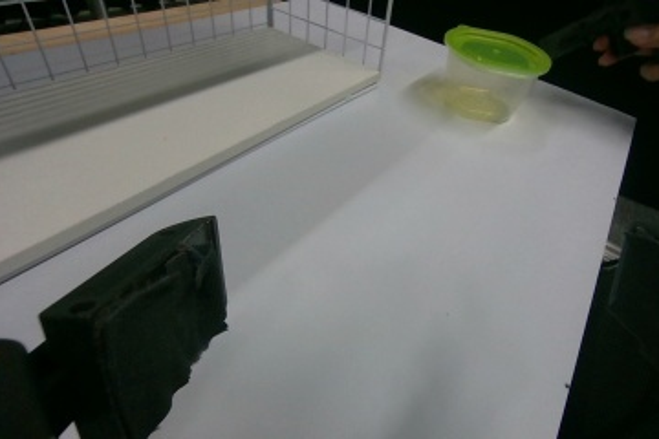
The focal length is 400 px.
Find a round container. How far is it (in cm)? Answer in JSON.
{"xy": [495, 68], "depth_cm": 34.8}
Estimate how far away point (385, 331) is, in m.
0.206
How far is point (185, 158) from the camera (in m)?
0.261
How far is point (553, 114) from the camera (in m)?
0.442
